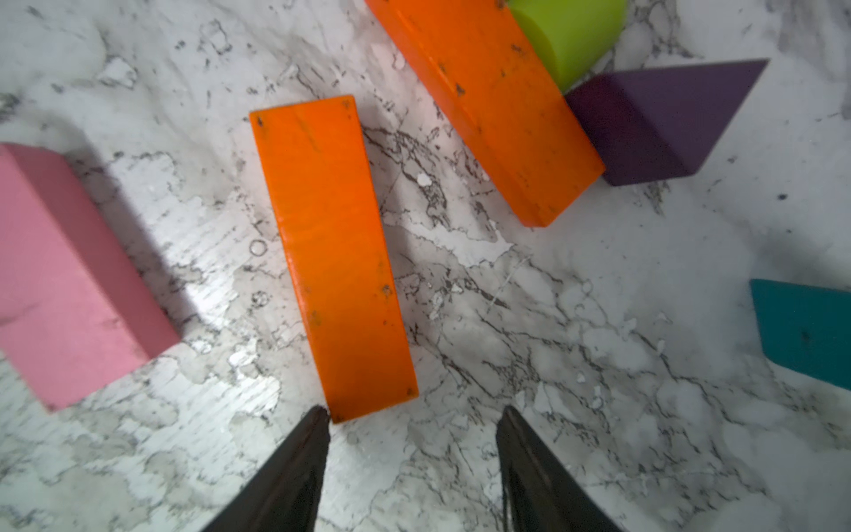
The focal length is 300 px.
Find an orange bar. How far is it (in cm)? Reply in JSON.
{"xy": [308, 137], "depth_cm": 8.2}
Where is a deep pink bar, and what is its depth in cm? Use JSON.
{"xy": [84, 324], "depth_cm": 7.8}
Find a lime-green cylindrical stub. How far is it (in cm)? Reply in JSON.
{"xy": [571, 30], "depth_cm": 9.0}
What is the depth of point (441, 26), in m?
0.085
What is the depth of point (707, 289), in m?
0.129
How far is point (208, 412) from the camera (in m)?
0.099
